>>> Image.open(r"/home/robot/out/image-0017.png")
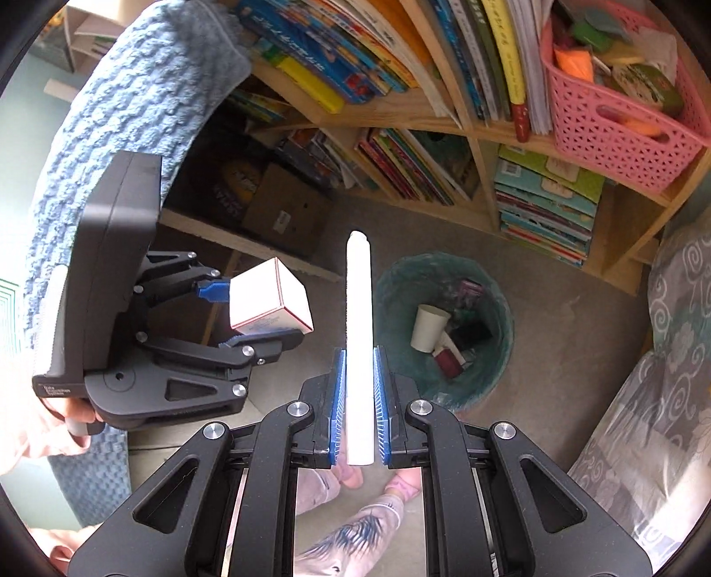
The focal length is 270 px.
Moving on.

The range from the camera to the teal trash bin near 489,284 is 35 centimeters.
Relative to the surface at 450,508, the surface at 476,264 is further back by 32 centimeters.
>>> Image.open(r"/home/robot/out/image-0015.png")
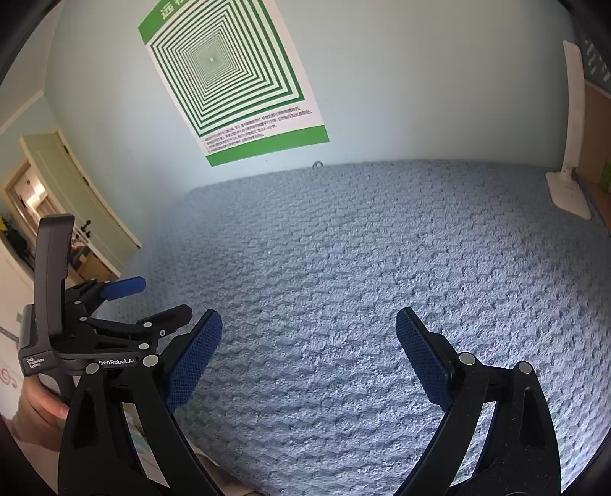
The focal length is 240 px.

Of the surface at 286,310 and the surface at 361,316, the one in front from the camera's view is the surface at 361,316.
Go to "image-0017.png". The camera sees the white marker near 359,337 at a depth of 13 centimeters.
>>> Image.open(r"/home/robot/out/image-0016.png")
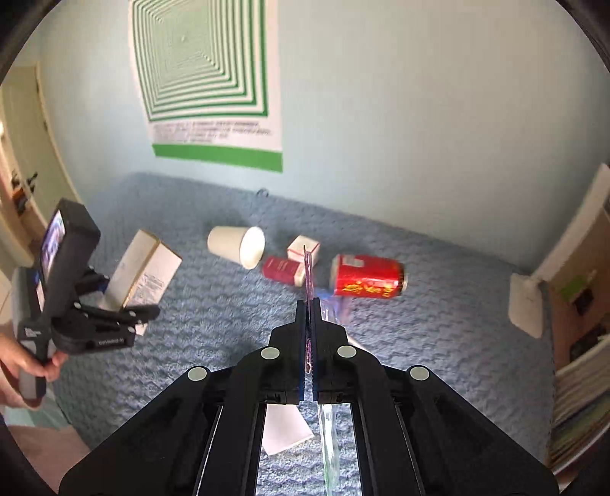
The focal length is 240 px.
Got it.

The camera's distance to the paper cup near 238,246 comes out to 36 centimeters.
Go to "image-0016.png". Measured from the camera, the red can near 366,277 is 33 centimeters away.
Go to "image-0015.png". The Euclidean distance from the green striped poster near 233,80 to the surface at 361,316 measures 66 centimeters.
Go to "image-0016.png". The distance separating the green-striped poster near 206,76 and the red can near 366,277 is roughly 52 centimeters.
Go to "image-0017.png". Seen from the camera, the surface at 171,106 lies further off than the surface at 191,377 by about 11 centimeters.
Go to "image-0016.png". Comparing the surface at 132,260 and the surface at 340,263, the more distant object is the surface at 340,263.
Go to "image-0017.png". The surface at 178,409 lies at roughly 9 centimeters from the camera.
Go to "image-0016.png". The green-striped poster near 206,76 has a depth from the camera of 37 centimeters.
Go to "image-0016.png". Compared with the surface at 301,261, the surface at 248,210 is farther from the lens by 13 centimeters.
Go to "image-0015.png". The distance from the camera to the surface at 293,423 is 22 centimeters.
